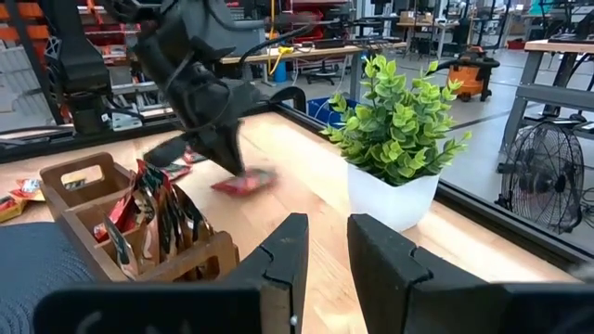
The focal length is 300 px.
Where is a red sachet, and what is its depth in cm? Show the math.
Position in the image: (256, 179)
Edges: (224, 191), (273, 171)
Size in pixels = √((273 − 224)² + (191 − 171)²) = 53 px
Physical size ≈ 7.7 cm
Depth = focal length × physical size ÷ size in pixels = 300 × 7.7 ÷ 53 = 43.6 cm
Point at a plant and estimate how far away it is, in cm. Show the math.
Position in the image: (391, 133)
Edges: (358, 167), (433, 84)
Size in pixels = √((433 − 358)² + (167 − 84)²) = 112 px
Physical size ≈ 10.0 cm
Depth = focal length × physical size ÷ size in pixels = 300 × 10.0 ÷ 112 = 26.8 cm
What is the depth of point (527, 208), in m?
1.360
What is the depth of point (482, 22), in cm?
435.1
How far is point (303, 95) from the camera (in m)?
0.725
